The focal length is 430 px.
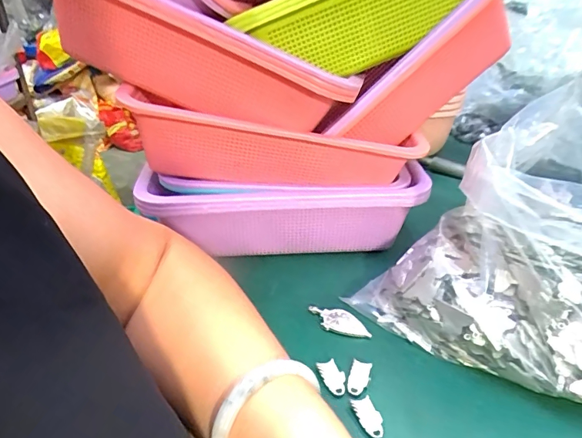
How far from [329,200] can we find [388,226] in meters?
0.076

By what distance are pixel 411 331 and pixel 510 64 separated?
81.4 cm

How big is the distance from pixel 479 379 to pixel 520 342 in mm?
48

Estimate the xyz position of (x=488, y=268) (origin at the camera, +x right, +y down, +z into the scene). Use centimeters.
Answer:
(16.0, 4.0, 35.0)

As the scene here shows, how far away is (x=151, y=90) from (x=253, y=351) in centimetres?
27.6

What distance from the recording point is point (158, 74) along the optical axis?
39.2 centimetres

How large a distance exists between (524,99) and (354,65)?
49.9 centimetres

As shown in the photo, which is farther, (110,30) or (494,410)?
(110,30)

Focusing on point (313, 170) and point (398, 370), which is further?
point (313, 170)

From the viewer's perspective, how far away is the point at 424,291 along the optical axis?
0.364 meters

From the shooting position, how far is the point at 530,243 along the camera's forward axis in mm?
329

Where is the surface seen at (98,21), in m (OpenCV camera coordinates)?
(-0.165, -0.170, 0.372)

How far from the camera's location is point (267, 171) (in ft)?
1.407

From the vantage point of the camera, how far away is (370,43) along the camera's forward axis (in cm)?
37.4

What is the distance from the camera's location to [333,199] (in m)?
0.424

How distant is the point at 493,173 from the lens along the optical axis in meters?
0.328

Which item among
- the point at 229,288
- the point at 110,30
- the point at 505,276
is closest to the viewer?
the point at 229,288

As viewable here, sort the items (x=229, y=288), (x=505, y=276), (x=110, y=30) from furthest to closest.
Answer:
(x=110, y=30)
(x=505, y=276)
(x=229, y=288)

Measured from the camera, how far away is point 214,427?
0.697 ft

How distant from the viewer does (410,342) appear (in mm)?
371

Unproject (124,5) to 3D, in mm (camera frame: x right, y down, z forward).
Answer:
(-137, -175, 356)

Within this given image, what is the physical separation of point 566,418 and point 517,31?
0.807 metres

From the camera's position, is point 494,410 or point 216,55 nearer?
point 494,410
